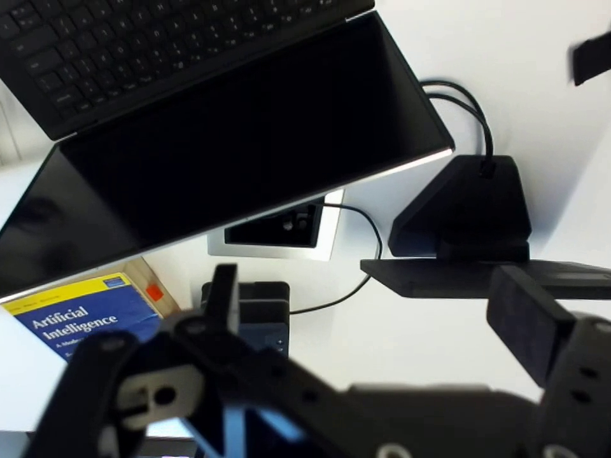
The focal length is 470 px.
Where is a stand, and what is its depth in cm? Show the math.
Position in the image: (461, 210)
Edge pixels: (407, 206), (527, 209)
Size in pixels = √((527 − 407)² + (209 − 206)²) = 120 px
Real size ≈ 13.7 cm
Depth = focal length × real size / size in pixels = 470 × 13.7 / 120 = 53.7 cm
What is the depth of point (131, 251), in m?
0.286
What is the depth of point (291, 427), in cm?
7.9
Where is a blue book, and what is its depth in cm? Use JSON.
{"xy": [98, 312], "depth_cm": 55.5}
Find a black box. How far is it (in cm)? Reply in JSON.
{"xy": [264, 318], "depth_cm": 57.9}
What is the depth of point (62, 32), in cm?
39.5
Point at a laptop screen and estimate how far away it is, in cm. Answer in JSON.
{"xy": [233, 139], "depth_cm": 34.2}
